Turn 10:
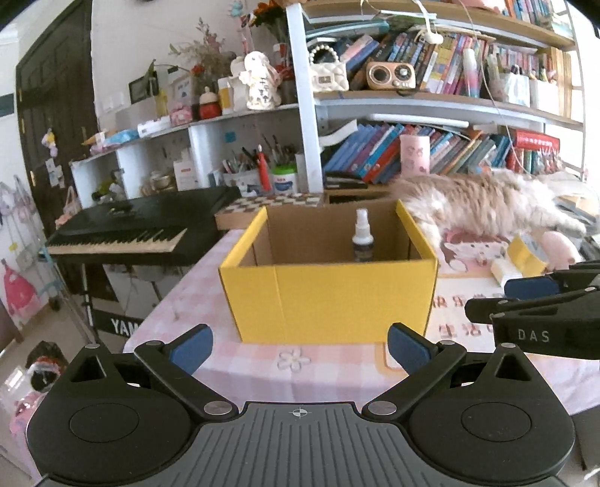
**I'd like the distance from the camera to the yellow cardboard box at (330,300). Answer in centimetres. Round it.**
29

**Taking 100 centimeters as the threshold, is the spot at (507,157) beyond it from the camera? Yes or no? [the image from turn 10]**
No

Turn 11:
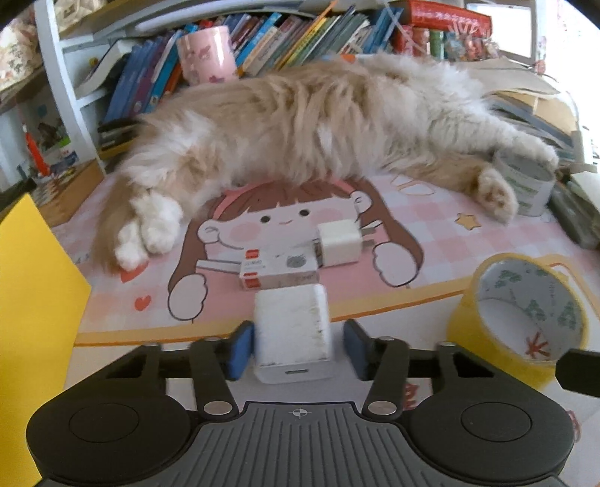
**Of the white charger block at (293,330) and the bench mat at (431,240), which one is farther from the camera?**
bench mat

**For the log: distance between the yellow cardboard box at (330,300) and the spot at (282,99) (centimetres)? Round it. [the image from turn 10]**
69

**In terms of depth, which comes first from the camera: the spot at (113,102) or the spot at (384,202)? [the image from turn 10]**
spot at (384,202)

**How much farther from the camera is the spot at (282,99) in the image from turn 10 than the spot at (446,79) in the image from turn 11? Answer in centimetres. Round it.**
48

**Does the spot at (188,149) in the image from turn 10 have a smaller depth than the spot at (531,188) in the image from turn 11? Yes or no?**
No

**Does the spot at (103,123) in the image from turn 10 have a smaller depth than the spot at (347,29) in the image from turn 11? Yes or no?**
No

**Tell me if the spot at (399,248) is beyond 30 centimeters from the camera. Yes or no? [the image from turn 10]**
Yes

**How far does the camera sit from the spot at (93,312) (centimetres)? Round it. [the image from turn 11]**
19

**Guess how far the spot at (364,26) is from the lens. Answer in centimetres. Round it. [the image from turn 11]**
37

